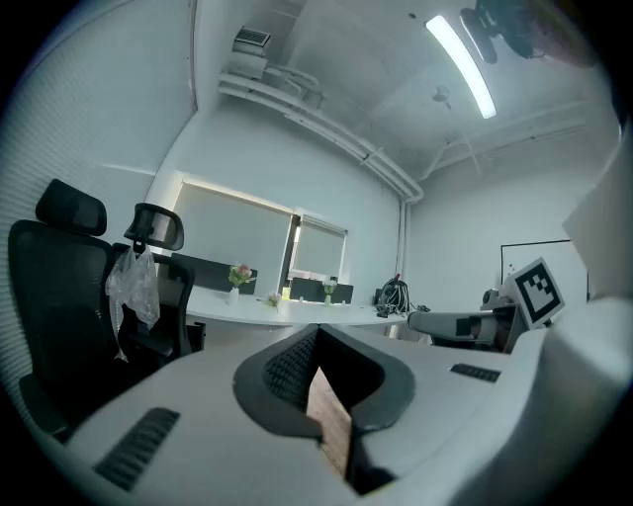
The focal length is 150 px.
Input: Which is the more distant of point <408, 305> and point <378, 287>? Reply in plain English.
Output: That would be point <378, 287>.
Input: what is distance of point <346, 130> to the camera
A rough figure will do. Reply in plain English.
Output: It's roughly 1.5 m from the lens.
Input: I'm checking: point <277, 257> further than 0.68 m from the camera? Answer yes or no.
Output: Yes
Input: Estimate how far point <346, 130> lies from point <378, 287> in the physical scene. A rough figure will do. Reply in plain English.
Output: Estimated: 2.2 m.
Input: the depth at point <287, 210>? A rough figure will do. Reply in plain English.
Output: Roughly 1.7 m.
